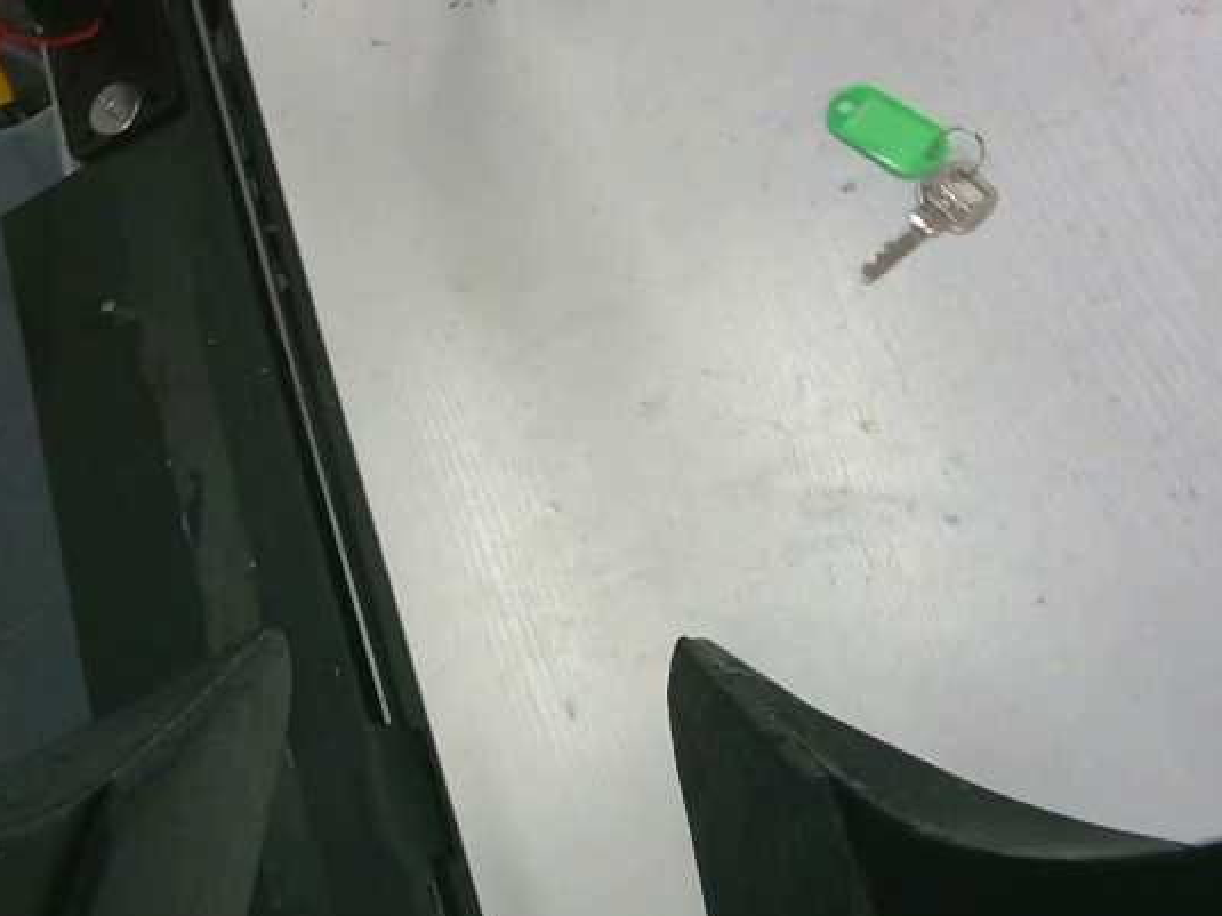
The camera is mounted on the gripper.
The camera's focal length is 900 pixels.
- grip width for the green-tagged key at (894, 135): 0.9 inches.
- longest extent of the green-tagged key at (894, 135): 1.9 inches.
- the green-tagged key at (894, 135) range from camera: 13.1 inches.
